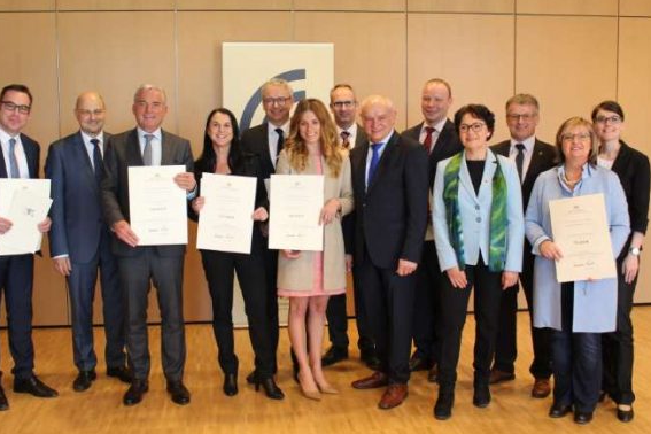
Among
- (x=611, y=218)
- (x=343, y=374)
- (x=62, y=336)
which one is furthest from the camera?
(x=62, y=336)

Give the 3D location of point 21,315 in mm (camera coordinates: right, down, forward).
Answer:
(-1747, 564, 3908)

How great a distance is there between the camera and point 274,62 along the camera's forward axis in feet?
18.3

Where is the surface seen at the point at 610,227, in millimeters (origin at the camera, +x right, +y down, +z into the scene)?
(1424, 54, 3460)

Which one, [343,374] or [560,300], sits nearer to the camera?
[560,300]

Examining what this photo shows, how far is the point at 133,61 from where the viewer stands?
18.3ft

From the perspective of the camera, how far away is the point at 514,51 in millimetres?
5993

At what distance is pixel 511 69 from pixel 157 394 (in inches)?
159

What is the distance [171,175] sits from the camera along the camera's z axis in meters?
3.64

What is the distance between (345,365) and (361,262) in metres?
1.08

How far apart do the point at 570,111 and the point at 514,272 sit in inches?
121

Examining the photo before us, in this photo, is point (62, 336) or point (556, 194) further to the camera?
point (62, 336)

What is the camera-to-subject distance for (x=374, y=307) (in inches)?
150

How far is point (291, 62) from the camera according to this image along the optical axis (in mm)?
5605

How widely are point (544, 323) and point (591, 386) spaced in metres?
0.39

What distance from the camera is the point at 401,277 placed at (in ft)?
12.1

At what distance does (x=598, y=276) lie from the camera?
3381mm

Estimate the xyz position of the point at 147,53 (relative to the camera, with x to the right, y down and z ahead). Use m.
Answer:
(-1.46, -1.34, 5.58)

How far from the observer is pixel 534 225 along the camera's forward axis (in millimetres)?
3580

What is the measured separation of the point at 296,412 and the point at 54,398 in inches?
56.1

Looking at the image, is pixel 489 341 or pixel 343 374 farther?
pixel 343 374

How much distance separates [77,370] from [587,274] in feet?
10.5

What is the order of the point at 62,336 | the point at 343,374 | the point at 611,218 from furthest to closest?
the point at 62,336 → the point at 343,374 → the point at 611,218
